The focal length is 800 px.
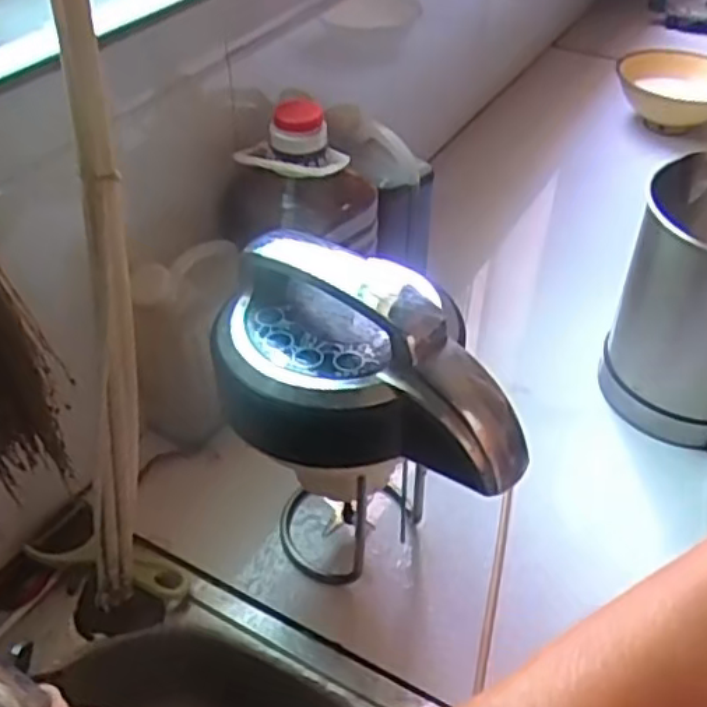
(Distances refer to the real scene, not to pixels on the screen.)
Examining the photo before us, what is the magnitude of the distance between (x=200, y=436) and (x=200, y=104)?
0.30 metres

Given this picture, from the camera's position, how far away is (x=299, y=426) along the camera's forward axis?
0.47 metres

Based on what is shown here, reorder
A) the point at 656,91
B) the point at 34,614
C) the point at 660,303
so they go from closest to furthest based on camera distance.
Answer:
the point at 34,614
the point at 660,303
the point at 656,91

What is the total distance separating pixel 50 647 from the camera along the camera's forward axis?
23.26 inches

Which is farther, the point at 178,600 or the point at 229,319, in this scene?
the point at 178,600

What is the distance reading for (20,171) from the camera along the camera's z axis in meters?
0.71

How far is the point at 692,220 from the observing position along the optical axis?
73.4 cm

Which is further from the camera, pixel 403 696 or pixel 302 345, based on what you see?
pixel 403 696

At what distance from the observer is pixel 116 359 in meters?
0.52

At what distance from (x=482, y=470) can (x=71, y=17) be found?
1.082 ft

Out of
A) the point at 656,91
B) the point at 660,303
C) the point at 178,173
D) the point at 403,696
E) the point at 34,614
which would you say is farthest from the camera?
the point at 656,91

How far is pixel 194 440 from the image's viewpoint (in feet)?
2.35

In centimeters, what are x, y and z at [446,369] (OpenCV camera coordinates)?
(5.5, 0.9, 46.9)

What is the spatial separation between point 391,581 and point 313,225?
309mm

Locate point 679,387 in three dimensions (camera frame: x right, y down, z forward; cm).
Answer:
(28.9, 3.0, 69.9)

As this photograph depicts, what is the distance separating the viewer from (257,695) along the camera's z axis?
23.96 inches

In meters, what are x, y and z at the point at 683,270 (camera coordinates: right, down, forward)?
(0.271, -0.068, 0.650)

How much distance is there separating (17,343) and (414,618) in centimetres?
37.8

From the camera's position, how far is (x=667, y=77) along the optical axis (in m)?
1.18

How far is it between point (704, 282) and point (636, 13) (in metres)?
1.13

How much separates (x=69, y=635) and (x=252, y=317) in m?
0.29

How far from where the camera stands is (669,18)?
5.056ft

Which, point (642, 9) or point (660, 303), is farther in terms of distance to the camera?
point (642, 9)
